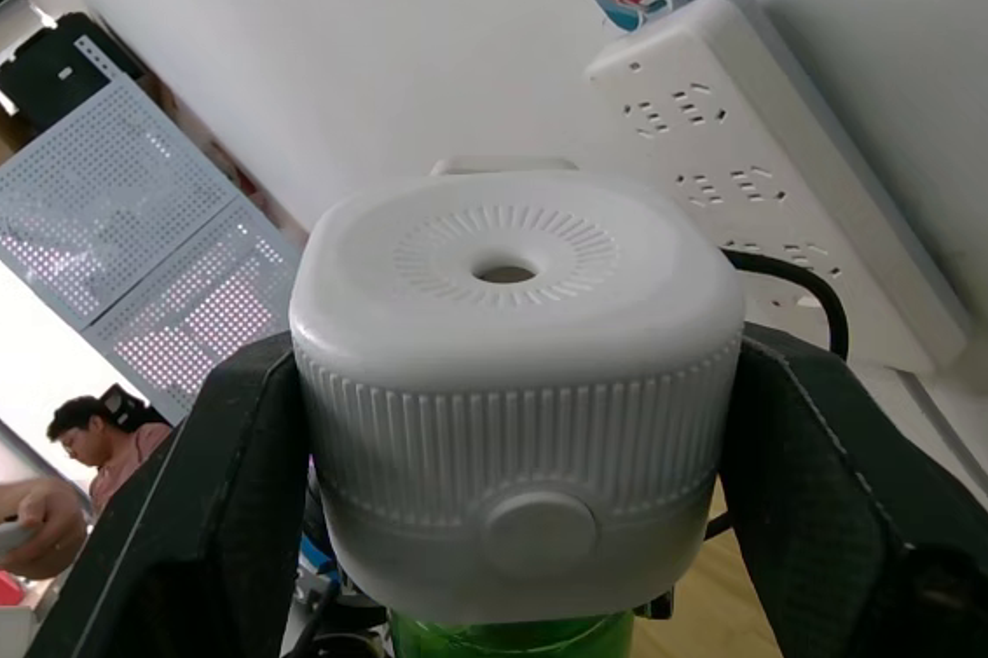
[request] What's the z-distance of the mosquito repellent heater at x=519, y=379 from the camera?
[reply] Around 2.8 in.
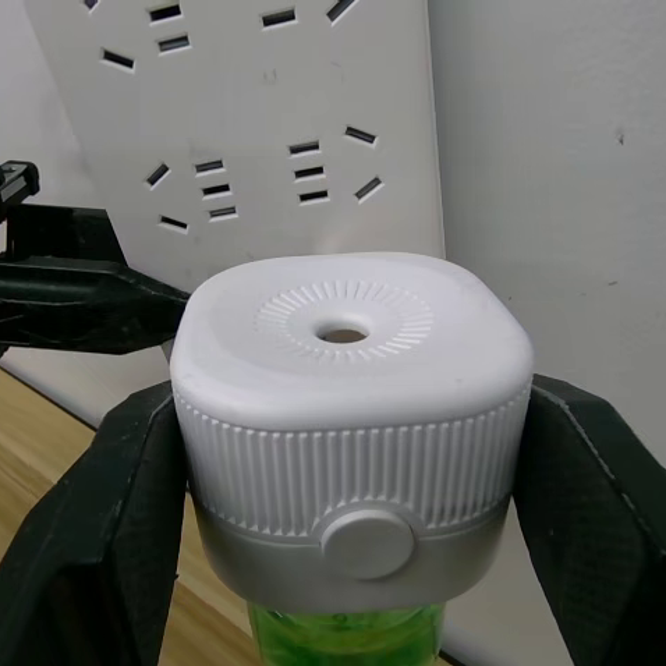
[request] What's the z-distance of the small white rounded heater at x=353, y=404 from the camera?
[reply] Around 2.7 in.
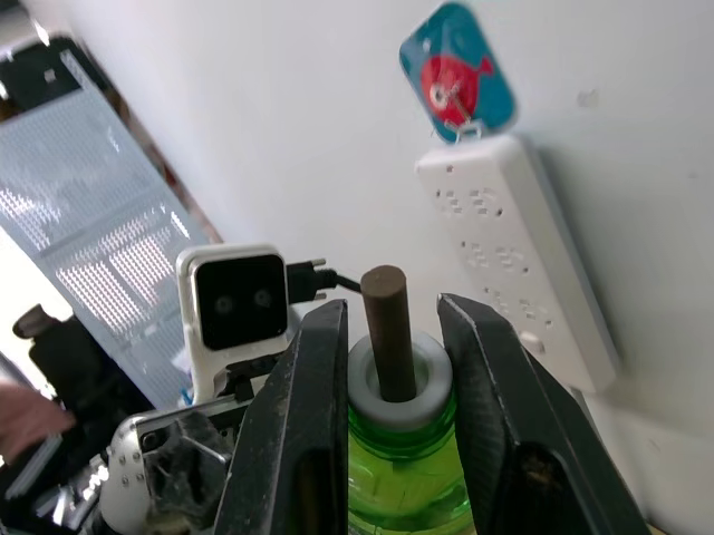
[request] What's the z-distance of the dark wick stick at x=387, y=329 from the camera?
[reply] Around 3.1 in.
